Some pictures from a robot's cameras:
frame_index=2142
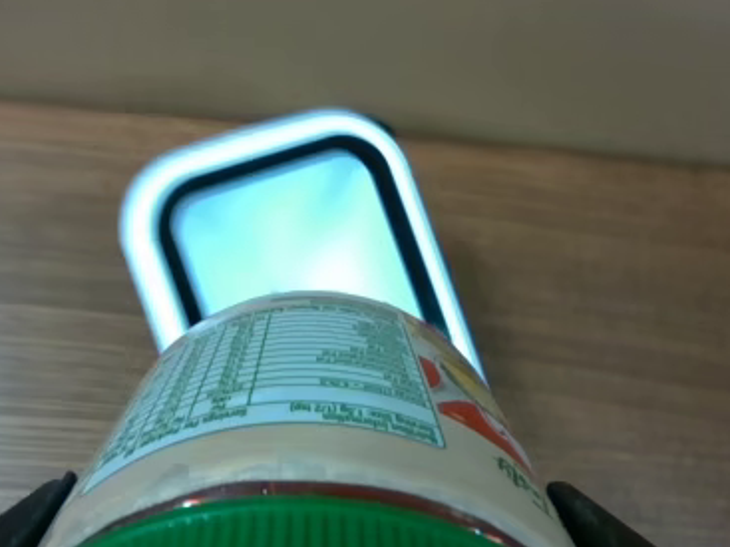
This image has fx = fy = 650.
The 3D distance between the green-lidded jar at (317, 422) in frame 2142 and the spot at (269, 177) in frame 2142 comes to 0.134 m.
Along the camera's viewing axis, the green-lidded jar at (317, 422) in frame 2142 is 0.069 m out.
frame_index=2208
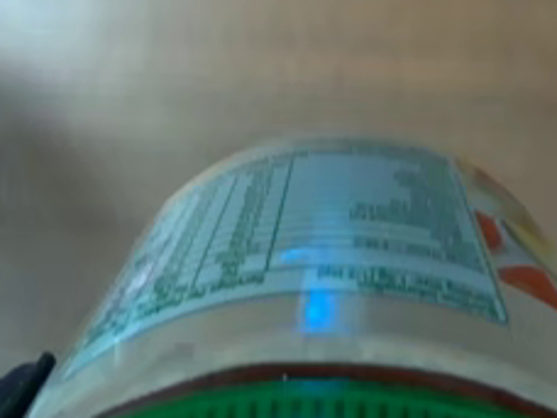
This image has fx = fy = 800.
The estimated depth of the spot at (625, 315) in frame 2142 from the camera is 0.296 m.
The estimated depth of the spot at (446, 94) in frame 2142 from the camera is 0.287 m.
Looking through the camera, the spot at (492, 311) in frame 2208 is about 0.071 m away.
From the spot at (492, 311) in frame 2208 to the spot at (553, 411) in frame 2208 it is 0.011 m.
